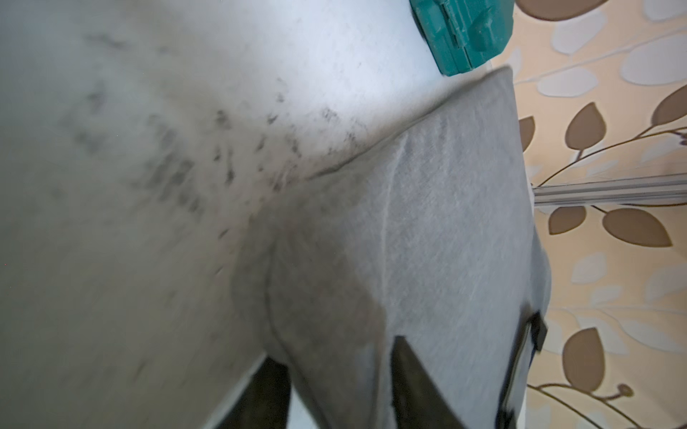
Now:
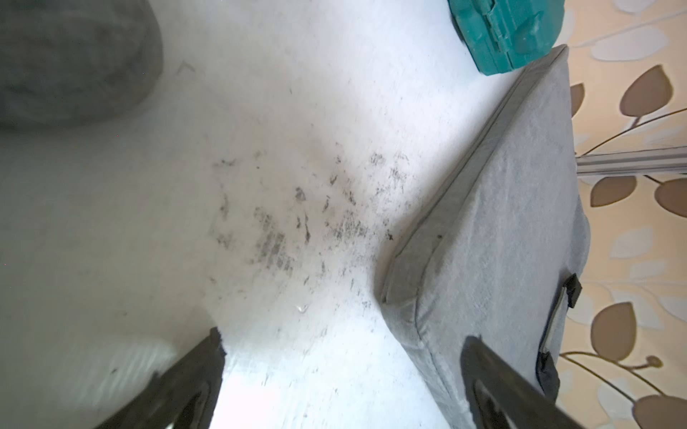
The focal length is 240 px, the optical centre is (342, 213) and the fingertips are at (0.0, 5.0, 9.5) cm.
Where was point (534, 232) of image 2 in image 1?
[485, 237]
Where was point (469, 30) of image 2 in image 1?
[429, 22]
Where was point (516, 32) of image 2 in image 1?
[472, 26]
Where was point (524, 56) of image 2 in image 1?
[481, 53]
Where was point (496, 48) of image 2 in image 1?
[454, 43]
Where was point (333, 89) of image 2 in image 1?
[279, 20]
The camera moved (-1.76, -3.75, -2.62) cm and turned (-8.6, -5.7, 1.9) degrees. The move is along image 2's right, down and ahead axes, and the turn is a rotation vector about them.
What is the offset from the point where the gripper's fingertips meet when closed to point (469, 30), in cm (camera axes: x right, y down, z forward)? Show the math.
In image 1: (429, 22)
Lens distortion: small
Corrected for the turn = (429, 22) rotated by (8.6, 5.7, -1.9) degrees = (465, -61)
Shift in y = -61 − 30 = -91 px
Pixels from centre = -61 − 213 = -274 px
Depth = (focal length × move down − pixels from centre × move ahead) / shift = (240 × (-3.75) − (-274) × (-2.62)) / (-91) = (-900 − 717.88) / (-91) = -1617.88 / (-91) = 17.8 cm
Right of the camera ≈ 9.5 cm
Down from the camera ≈ -12.8 cm
From the fingertips = (right, down, depth) − fingertips = (9.5, -12.8, 17.8) − (0.0, 5.0, 9.5) = (9.5, -17.8, 8.3) cm
Would the fingertips close on that exact spot? no
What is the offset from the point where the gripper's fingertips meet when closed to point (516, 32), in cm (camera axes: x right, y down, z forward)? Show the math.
In image 1: (472, 26)
Lens distortion: small
Corrected for the turn = (472, 26) rotated by (8.6, 5.7, -1.9) degrees = (520, -63)
Shift in y = -63 − 32 = -95 px
Pixels from centre = -63 − 213 = -276 px
Depth = (focal length × move down − pixels from centre × move ahead) / shift = (240 × (-3.75) − (-276) × (-2.62)) / (-95) = (-900 − 723.12) / (-95) = -1623.12 / (-95) = 17.1 cm
Right of the camera ≈ 12.5 cm
Down from the camera ≈ -12.1 cm
From the fingertips = (right, down, depth) − fingertips = (12.5, -12.1, 17.1) − (0.0, 5.0, 9.5) = (12.5, -17.1, 7.6) cm
Would the fingertips close on that exact spot? no
